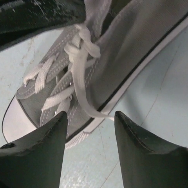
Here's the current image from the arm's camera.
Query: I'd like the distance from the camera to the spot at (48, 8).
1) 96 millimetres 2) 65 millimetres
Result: 1
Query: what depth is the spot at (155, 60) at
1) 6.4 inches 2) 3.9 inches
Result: 1
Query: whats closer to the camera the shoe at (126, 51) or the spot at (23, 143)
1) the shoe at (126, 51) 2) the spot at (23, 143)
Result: 2
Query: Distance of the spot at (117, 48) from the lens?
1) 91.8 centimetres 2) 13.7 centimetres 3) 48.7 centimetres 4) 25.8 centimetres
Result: 2
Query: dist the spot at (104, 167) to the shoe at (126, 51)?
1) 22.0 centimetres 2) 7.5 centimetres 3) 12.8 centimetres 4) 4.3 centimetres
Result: 3
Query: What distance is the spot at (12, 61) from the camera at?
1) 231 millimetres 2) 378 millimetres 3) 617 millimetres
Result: 1
